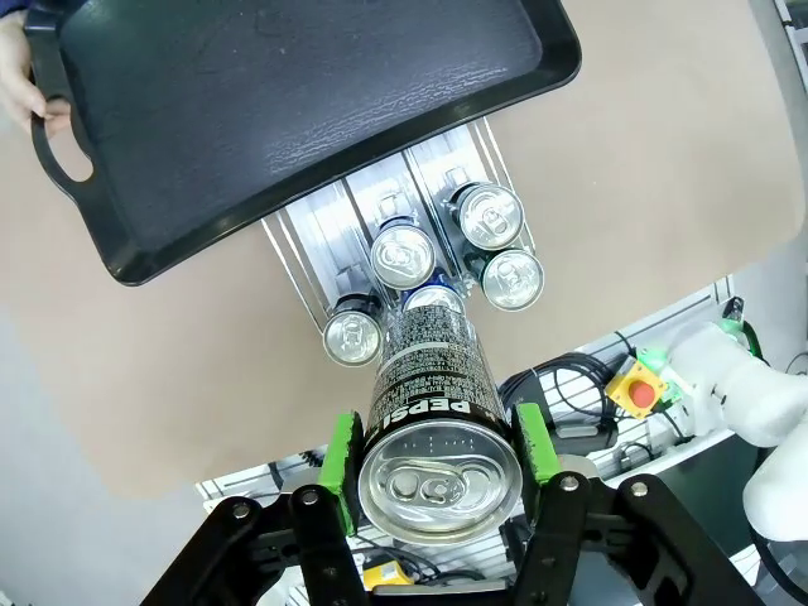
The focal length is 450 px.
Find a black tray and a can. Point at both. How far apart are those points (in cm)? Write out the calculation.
Black tray: pixel (220, 110), depth ≈ 43.0 cm
Can: pixel (402, 251), depth ≈ 35.8 cm
Gap in the image plane ≈ 26.7 cm
Depth gap = 43.0 − 35.8 = 7.2 cm
Straight-line distance = √(gap in the image plane² + depth gap²) = √(26.7² + 7.2²) = 27.7 cm
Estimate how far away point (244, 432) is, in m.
0.566
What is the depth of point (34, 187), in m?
0.448
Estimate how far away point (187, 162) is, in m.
0.447
